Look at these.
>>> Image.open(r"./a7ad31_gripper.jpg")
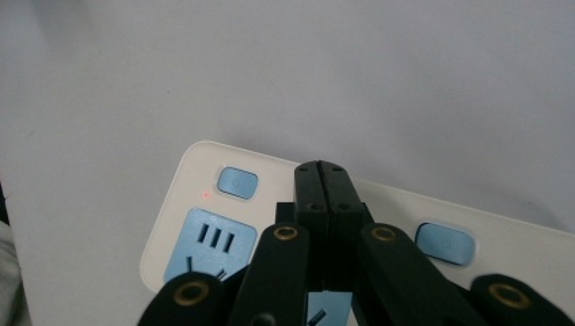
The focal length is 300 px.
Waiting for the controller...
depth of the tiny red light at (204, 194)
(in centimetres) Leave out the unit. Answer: 13.1
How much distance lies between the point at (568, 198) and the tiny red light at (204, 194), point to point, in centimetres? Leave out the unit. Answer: 15.4
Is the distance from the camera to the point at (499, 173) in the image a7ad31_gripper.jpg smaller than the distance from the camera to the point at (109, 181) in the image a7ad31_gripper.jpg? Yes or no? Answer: yes
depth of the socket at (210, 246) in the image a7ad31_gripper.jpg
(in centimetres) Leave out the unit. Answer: 12.3
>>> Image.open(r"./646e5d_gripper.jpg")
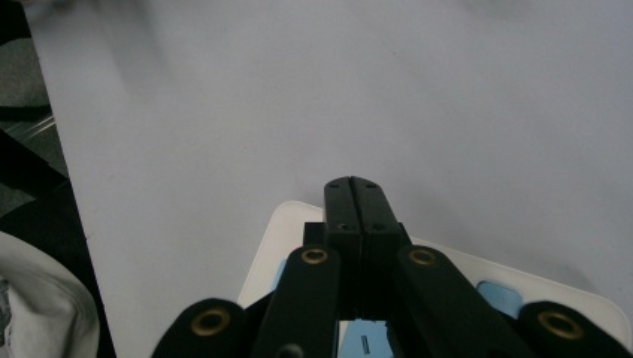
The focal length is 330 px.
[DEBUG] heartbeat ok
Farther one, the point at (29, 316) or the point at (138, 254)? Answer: point at (29, 316)
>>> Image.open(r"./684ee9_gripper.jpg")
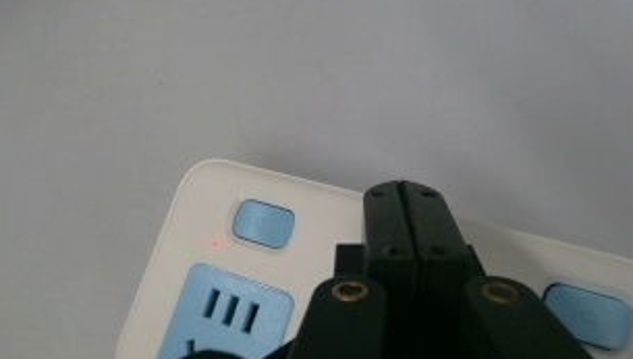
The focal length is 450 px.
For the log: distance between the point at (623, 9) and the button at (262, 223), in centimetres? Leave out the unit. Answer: 13.3
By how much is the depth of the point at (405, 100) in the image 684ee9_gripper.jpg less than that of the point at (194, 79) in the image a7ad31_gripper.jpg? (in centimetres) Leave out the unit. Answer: 3.2
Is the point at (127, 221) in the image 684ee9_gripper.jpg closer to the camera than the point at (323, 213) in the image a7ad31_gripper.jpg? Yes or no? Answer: no
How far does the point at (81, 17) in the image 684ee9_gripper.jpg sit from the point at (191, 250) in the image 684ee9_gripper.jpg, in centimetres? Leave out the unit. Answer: 15.2
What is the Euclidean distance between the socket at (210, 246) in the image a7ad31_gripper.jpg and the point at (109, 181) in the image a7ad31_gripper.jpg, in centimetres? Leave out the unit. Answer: 10.0
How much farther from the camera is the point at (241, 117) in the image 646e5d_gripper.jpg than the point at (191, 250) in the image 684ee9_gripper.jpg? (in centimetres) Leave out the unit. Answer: 10.7
